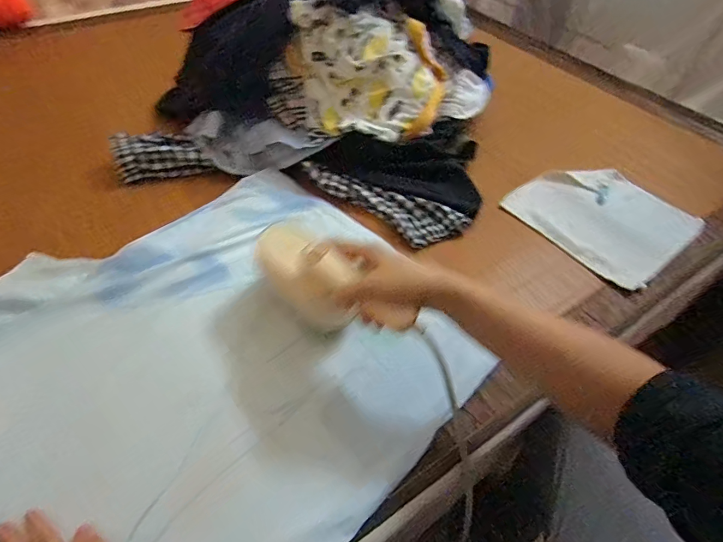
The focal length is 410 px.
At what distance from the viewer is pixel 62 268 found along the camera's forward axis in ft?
1.786

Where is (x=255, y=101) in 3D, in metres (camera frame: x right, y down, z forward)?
(-0.171, -0.275, 0.668)

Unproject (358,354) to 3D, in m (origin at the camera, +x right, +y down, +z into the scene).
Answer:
(-0.003, 0.099, 0.487)

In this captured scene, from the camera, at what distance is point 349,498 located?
39.4cm

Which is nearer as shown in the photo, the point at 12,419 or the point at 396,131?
the point at 12,419

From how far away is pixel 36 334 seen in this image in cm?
47.9

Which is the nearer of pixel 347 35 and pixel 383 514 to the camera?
pixel 383 514

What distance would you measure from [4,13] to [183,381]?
1159 millimetres

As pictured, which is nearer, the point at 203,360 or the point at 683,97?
the point at 203,360

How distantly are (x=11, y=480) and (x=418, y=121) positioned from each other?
2.197ft

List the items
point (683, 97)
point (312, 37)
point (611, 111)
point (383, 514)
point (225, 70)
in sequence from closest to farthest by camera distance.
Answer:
point (383, 514)
point (312, 37)
point (225, 70)
point (611, 111)
point (683, 97)

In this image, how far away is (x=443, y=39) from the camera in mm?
710

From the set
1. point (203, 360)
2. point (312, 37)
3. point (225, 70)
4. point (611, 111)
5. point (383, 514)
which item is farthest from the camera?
point (611, 111)

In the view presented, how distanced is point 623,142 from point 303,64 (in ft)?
2.781

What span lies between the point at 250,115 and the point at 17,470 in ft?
1.784

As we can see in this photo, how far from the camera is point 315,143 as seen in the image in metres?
0.647

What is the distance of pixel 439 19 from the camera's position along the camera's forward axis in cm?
69.8

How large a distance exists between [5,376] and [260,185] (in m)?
0.392

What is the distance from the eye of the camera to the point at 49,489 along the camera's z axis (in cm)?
40.3

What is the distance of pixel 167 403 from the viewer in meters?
0.472

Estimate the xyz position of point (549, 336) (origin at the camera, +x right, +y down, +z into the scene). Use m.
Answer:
(0.166, 0.058, 0.356)

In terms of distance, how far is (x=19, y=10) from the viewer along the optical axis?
3.494 ft

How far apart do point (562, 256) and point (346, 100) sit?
1.330 ft
